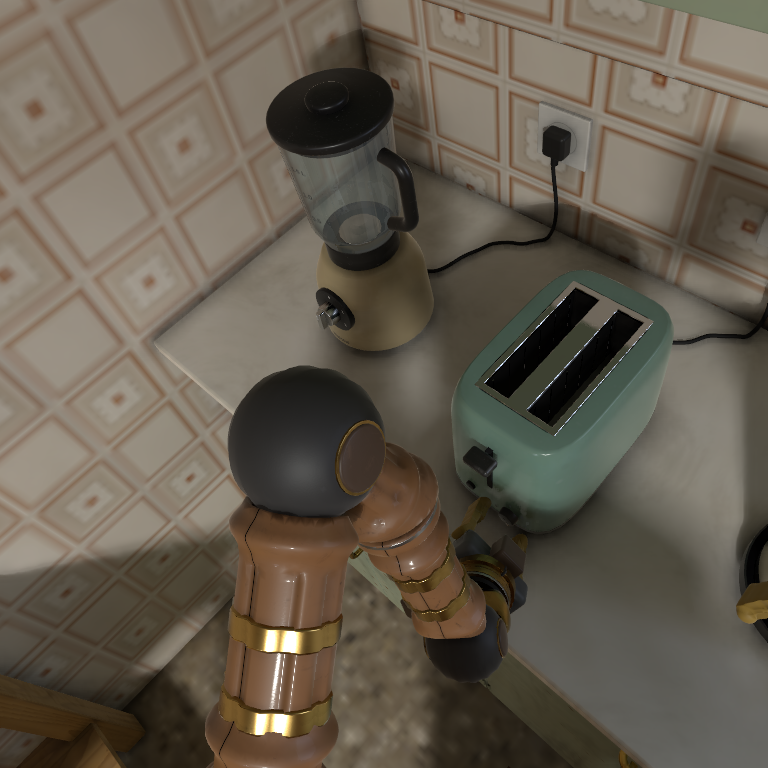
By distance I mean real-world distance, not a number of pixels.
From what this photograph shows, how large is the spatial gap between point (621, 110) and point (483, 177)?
12.28 inches

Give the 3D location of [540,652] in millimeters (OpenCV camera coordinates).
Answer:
(174, 299, 744)

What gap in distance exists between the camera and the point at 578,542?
2.641ft

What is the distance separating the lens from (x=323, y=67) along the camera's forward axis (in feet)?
3.520

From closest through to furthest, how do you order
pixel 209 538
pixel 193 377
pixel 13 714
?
1. pixel 193 377
2. pixel 13 714
3. pixel 209 538

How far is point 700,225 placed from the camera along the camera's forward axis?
0.886 metres

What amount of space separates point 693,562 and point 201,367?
2.423ft

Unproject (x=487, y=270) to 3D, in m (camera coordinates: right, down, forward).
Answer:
(0.165, -0.181, 1.066)

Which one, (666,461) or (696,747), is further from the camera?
(666,461)

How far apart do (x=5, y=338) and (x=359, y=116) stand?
1.874 ft

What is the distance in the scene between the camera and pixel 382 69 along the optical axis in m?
1.121

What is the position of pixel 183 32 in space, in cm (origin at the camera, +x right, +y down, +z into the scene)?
(-26.2, -46.0, 87.4)

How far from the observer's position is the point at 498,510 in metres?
0.824

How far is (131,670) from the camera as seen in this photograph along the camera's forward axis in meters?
1.578

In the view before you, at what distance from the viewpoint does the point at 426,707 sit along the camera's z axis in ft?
5.034

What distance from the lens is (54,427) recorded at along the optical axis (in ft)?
3.444

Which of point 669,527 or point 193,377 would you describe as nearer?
point 669,527

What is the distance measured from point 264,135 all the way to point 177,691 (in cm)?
132.7

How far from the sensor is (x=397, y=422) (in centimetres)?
93.8

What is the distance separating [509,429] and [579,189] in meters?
0.481

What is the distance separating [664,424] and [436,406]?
0.987 feet

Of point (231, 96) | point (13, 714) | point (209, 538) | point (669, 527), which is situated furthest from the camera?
point (209, 538)

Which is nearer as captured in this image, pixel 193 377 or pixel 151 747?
pixel 193 377
